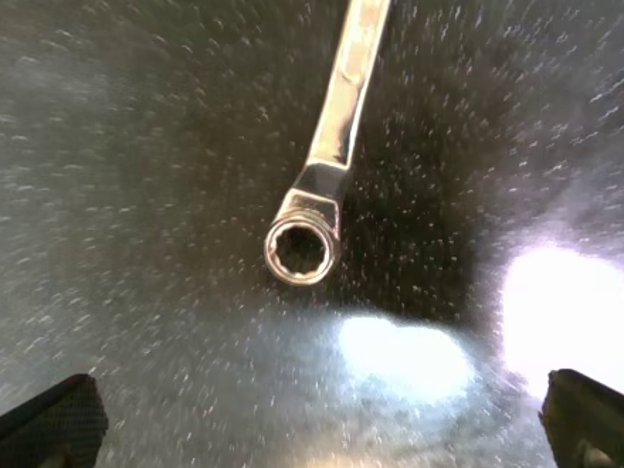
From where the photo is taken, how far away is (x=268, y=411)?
16.4 cm

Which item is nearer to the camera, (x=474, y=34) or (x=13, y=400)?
(x=474, y=34)

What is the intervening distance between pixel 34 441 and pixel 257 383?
90 millimetres

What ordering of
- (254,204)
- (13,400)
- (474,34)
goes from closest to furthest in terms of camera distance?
(474,34), (254,204), (13,400)

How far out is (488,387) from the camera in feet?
0.49

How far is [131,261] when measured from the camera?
0.17m

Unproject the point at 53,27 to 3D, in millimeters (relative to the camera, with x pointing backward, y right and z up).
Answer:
(-158, -90, 71)

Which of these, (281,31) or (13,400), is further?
(13,400)

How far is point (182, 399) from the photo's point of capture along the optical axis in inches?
6.69

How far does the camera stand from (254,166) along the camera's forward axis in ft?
0.50

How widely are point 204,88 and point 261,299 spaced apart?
7.3 centimetres

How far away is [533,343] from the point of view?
0.472 ft

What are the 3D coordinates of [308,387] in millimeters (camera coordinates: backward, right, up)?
(-160, -1, -54)

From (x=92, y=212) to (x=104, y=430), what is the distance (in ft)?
0.29

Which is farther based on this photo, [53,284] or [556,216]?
[53,284]

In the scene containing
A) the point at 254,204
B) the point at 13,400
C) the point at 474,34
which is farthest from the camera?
the point at 13,400

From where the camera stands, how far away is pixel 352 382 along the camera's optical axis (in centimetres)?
15.7

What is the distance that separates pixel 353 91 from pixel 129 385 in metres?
0.13

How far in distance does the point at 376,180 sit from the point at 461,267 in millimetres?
38

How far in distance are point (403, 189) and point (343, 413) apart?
0.261 feet

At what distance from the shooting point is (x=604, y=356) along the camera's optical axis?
0.14 metres

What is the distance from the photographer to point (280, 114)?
0.15 meters

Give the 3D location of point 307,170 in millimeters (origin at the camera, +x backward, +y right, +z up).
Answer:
(-148, -2, 20)
